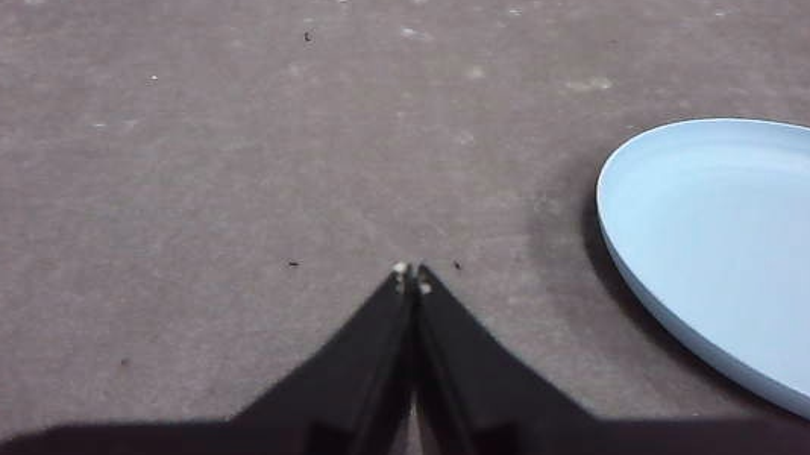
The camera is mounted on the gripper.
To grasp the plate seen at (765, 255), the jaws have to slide right.
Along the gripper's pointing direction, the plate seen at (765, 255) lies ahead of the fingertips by 17 cm.
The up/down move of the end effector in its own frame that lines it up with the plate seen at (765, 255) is 9 cm down.
